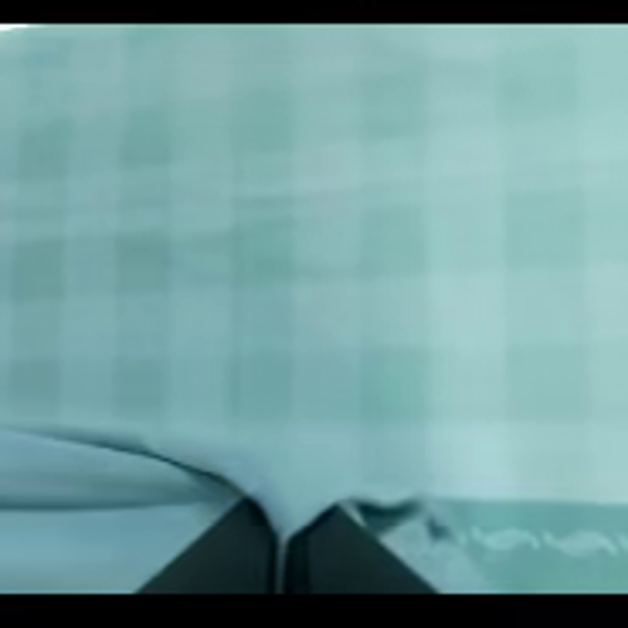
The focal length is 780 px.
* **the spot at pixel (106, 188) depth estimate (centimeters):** 49.8
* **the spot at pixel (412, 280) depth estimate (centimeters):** 43.5
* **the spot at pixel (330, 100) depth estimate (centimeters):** 46.1
